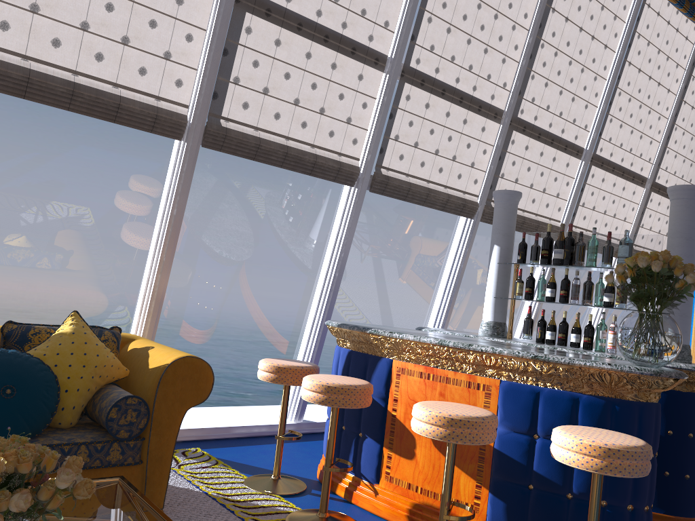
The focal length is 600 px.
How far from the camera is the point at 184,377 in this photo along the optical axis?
3069mm

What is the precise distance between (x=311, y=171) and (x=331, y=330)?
4.42ft

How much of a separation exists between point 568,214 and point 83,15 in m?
5.30

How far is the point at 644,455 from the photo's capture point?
235cm

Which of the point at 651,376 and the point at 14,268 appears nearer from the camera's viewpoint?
the point at 651,376

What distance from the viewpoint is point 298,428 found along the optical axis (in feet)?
17.4

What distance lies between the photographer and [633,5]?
6572 millimetres

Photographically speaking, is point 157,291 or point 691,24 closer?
point 157,291

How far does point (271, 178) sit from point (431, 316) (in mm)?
18443

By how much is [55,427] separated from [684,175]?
27.1 feet

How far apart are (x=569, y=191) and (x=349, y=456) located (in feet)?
14.5

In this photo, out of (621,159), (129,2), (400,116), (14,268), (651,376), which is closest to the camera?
(651,376)

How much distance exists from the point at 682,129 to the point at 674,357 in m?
6.23

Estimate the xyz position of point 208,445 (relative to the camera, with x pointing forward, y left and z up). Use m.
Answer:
(4.59, 1.16, -1.36)

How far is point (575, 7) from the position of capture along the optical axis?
19.8 feet

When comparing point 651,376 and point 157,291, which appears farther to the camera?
point 157,291

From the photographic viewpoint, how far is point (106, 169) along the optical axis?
919 inches

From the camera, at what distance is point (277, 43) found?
427 centimetres

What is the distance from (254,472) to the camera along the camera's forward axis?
4.04 meters

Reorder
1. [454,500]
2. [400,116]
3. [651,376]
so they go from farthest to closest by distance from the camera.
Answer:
[400,116], [454,500], [651,376]

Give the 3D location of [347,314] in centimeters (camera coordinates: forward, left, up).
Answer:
(2686, 59, -212)

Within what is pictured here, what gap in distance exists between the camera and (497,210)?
467 centimetres

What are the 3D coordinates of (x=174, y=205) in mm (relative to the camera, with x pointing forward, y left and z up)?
(4130, 1279, 419)
